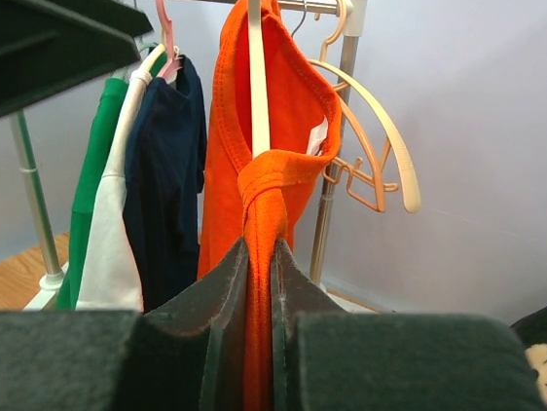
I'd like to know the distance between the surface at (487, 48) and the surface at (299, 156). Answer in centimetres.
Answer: 55.2 centimetres.
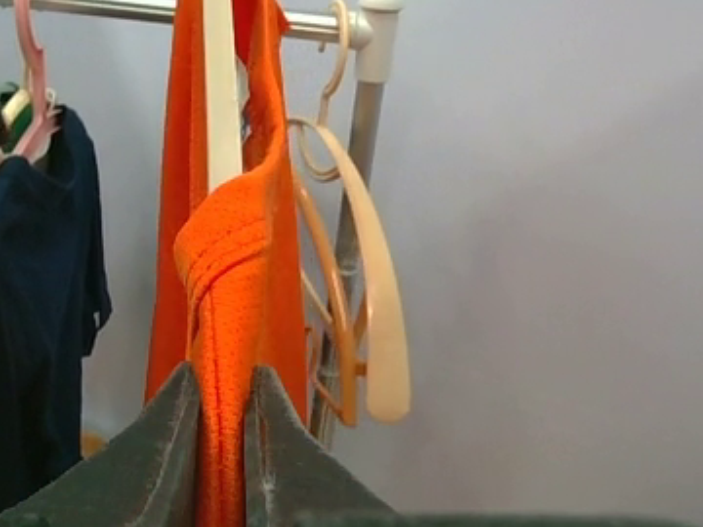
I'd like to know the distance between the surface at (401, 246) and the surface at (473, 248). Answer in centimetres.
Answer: 7.1 centimetres.
